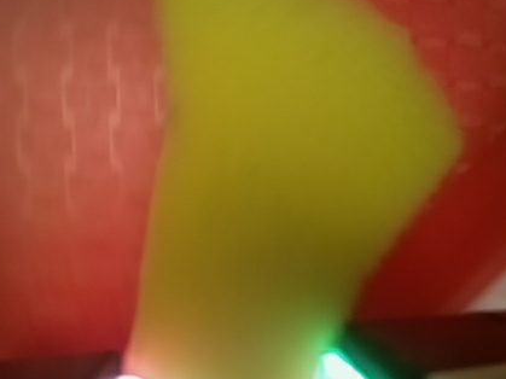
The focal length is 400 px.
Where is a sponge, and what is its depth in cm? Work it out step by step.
Position in the image: (312, 132)
Opposite edges: (157, 182), (425, 199)
Size in the image = √((425 − 157)² + (199 − 182)²) = 269 px
Real size ≈ 5.3 cm
Distance = focal length × real size ÷ size in the image = 400 × 5.3 ÷ 269 = 7.9 cm
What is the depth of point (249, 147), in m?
0.074
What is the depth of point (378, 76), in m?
0.075
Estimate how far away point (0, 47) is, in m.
0.071
